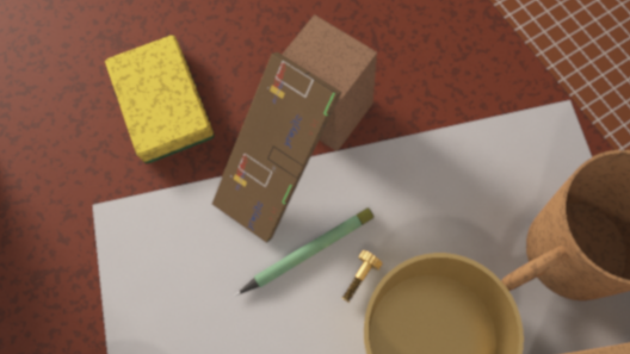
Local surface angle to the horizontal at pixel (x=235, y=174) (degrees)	45
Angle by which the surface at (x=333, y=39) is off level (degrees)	0
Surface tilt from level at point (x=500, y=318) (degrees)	87
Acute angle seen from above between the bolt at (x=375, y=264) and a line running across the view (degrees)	56
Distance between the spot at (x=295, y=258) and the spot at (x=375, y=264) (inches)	2.5
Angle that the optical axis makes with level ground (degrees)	72
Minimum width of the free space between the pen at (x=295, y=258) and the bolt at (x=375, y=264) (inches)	0.7
